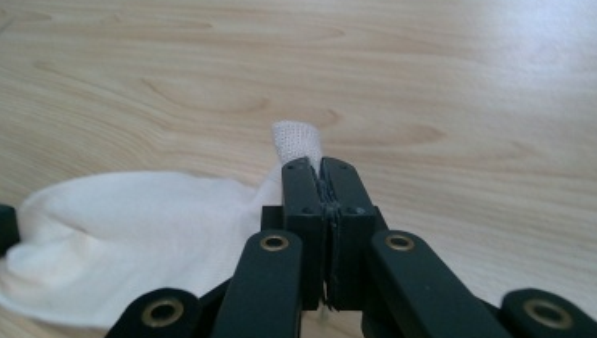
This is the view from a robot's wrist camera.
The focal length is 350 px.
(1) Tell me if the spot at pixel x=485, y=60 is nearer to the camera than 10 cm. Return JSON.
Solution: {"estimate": false}
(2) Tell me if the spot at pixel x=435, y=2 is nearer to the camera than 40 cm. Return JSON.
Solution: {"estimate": true}
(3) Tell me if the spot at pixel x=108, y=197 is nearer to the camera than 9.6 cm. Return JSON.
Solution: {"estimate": false}
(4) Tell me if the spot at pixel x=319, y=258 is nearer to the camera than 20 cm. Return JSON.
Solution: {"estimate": true}
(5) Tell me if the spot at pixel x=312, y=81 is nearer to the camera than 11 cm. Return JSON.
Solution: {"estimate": false}
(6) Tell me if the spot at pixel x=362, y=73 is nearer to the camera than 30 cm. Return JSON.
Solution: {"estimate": true}
